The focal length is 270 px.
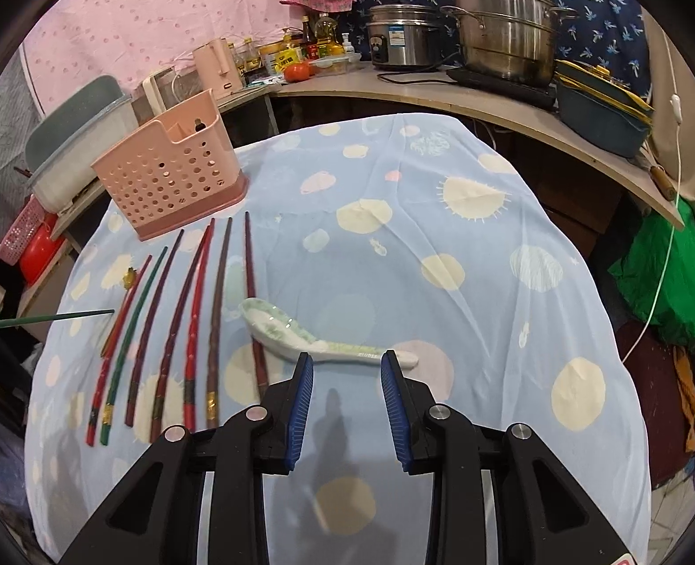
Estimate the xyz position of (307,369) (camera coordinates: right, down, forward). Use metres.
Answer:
(-0.016, 0.035, 0.107)

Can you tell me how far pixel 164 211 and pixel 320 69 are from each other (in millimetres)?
803

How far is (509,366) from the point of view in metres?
0.141

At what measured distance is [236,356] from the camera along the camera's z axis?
7.15 inches

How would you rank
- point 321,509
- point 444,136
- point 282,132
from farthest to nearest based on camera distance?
point 282,132 > point 444,136 > point 321,509

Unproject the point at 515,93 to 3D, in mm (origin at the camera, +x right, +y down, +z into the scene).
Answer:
(388, -445, 439)

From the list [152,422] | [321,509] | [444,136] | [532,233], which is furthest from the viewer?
[444,136]

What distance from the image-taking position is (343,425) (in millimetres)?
142

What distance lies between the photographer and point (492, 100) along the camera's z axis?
43.9 cm

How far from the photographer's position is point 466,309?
6.75 inches

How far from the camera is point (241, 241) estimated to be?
0.259m

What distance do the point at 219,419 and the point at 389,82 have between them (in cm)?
77.9

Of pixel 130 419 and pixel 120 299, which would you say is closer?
pixel 130 419

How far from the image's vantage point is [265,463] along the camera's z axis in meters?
0.062

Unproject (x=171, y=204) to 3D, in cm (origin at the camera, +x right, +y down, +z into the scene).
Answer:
(-22.6, -10.3, 29.5)

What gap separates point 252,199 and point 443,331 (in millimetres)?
258

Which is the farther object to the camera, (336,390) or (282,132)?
(282,132)

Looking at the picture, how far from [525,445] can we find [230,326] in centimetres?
20.1

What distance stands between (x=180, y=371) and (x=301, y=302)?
0.113m

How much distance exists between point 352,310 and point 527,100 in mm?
659

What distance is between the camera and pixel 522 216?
0.688 ft

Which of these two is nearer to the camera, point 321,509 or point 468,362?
point 321,509

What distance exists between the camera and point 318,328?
7.29 inches
